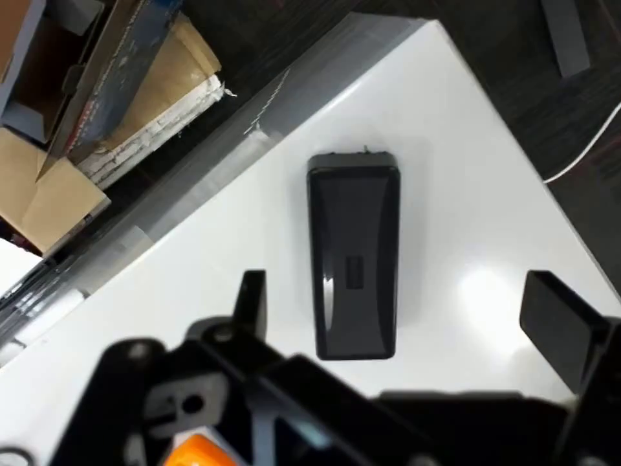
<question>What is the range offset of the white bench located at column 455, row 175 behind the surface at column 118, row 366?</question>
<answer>about 6.7 inches</answer>
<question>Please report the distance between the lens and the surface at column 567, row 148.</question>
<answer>about 46.3 inches</answer>
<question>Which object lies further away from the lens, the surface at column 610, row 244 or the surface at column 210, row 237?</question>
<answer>the surface at column 610, row 244</answer>
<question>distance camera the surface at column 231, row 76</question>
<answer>about 44.1 inches</answer>
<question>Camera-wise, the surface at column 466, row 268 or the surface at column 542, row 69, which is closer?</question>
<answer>the surface at column 466, row 268</answer>
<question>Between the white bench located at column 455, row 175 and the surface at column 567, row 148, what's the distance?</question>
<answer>about 42.3 inches</answer>
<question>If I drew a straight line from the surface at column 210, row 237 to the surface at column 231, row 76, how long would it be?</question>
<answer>about 36.1 inches</answer>
